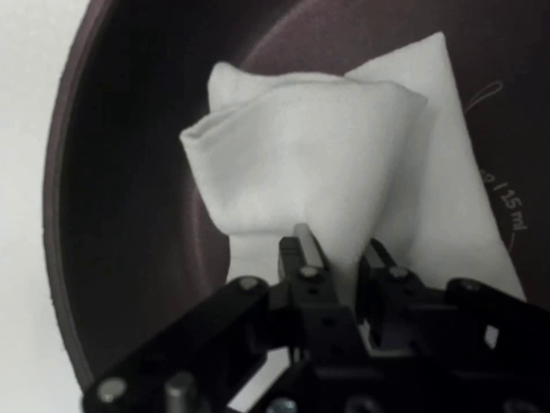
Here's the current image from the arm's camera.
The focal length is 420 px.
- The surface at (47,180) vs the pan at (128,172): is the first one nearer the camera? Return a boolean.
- True
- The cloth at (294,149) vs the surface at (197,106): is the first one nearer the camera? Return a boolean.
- True
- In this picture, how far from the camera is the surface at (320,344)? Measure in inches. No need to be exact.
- Roughly 4 inches from the viewpoint.
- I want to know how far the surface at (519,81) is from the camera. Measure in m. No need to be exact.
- Close to 0.18 meters.
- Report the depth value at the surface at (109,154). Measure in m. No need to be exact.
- It's 0.17 meters away.
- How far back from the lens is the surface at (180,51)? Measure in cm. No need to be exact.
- Roughly 17 centimeters.
